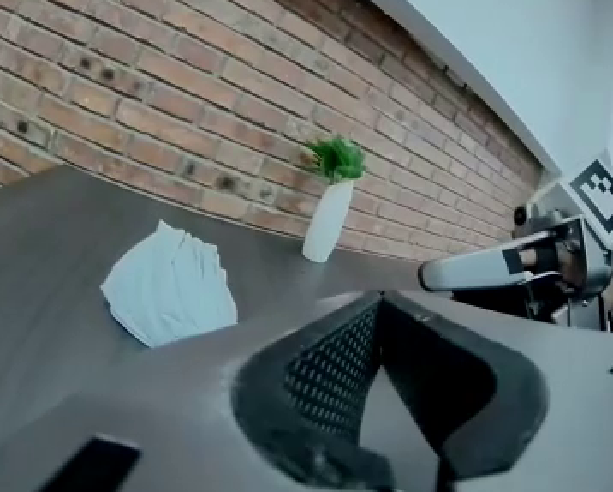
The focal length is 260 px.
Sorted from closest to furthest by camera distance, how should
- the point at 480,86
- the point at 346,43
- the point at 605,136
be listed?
the point at 346,43
the point at 480,86
the point at 605,136

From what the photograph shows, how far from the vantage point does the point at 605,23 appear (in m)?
0.51

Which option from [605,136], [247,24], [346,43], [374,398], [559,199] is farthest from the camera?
[605,136]

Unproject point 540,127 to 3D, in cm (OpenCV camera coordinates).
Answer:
(100.8, -46.5, 74.2)

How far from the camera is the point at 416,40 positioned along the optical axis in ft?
1.91

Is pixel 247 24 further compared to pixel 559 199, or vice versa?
pixel 247 24

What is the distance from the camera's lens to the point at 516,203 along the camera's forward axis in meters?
1.09

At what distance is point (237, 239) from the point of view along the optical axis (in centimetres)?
59.4

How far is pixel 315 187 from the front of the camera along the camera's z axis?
27.66 inches

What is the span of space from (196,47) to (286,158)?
0.34 metres

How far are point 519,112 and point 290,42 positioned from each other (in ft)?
2.89

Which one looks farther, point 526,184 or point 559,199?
point 526,184

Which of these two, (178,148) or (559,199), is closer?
(559,199)

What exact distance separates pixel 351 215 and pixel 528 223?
1.989ft

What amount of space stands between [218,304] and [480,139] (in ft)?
3.50

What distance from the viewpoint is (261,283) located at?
1.521 feet

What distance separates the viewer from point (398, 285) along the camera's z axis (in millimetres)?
655

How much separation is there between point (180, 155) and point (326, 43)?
45.5 centimetres

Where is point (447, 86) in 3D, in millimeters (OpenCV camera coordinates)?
(476, -542, 684)

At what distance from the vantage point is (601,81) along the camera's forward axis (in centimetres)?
65.3

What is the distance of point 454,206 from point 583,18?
159.0 centimetres

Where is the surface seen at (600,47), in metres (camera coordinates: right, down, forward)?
(1.802, -1.136, 0.603)

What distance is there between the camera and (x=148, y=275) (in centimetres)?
24.1
